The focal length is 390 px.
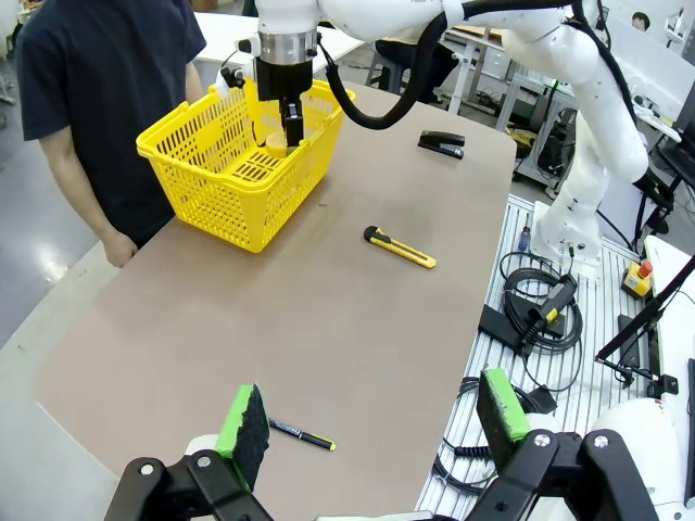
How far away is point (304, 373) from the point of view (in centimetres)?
54.8

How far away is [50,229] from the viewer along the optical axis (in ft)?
6.102

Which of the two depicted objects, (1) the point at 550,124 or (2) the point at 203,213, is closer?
(2) the point at 203,213

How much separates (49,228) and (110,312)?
1.919 meters

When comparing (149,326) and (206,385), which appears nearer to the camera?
(206,385)

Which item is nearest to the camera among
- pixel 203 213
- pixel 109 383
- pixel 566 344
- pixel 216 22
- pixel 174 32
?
pixel 109 383

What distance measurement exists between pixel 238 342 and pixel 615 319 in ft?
2.968

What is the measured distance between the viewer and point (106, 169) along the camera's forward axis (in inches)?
28.48

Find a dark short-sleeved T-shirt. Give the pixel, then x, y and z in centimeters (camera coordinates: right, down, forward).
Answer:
(99,98), at (-47.8, -32.1, 60.6)

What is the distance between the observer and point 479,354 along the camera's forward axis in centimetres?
75.9

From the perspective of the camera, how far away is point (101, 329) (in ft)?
1.788

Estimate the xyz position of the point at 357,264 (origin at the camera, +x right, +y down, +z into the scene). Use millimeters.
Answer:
(20, 0, 687)

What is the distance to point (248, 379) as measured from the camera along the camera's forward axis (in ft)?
1.745

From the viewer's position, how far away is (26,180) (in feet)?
6.927

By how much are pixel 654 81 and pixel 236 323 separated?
260.6cm

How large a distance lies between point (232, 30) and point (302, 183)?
1.290 metres

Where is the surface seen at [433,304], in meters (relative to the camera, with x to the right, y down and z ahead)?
(0.147, 0.068, 0.649)

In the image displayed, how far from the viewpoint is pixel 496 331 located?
0.786 meters
